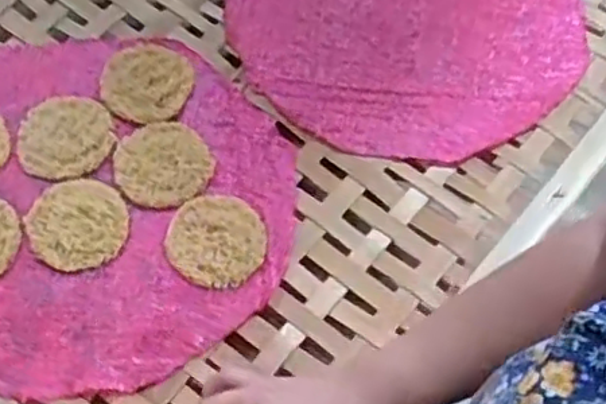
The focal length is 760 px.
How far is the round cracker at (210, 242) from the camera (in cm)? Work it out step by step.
Edge pixels: (164, 243), (268, 243)
Physical size ~ 8.5 cm
Apparent size = 268 - 164 = 104 px
Distance = focal length * physical size / apparent size = 760 * 8.5 / 104 = 62.1 cm
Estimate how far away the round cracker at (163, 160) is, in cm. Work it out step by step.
Edge pixels: (111, 166), (215, 165)
Physical size ~ 8.7 cm
Apparent size = sqrt((215 - 111)**2 + (166 - 165)**2) = 104 px
Distance = focal length * physical size / apparent size = 760 * 8.7 / 104 = 63.6 cm
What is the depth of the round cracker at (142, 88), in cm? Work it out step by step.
Edge pixels: (99, 82), (195, 82)
Physical size ~ 8.4 cm
Apparent size = 195 - 99 = 96 px
Distance = focal length * physical size / apparent size = 760 * 8.4 / 96 = 66.5 cm
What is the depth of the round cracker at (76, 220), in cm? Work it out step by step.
Edge pixels: (24, 226), (130, 226)
Physical size ~ 8.6 cm
Apparent size = 130 - 24 = 106 px
Distance = focal length * physical size / apparent size = 760 * 8.6 / 106 = 61.7 cm
